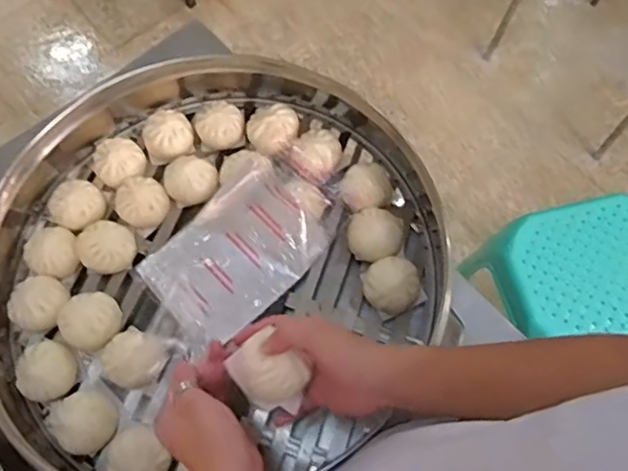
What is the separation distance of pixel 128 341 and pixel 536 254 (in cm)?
73.3

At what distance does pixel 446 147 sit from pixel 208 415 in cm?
158.6

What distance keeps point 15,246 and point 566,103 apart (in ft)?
5.941

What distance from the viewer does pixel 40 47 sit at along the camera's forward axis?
2156mm

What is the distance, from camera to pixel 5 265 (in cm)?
75.9

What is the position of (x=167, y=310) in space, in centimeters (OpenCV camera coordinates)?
(-18.0, 9.2, 69.6)

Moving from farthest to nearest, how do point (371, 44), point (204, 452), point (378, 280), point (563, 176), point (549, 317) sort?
point (371, 44), point (563, 176), point (549, 317), point (378, 280), point (204, 452)

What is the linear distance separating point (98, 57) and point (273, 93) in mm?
1567

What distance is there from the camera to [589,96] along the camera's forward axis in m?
1.989

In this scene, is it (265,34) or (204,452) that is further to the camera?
(265,34)

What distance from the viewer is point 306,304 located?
2.344 feet

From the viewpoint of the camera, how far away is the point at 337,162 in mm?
766

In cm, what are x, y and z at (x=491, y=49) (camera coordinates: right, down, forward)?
(62.6, -65.7, 200.1)

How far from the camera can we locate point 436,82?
202.7cm

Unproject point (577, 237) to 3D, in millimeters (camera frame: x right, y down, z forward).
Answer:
(488, 4, 1049)

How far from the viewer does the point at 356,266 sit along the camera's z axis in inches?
29.46

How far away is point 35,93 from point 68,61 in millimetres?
171

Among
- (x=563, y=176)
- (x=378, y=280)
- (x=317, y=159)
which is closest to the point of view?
(x=378, y=280)

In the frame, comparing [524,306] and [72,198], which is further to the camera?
[524,306]

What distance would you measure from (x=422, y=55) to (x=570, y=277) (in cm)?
129.6

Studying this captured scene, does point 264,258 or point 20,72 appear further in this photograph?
point 20,72

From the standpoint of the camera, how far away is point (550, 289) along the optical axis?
1.014 metres

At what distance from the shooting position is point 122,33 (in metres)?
2.187
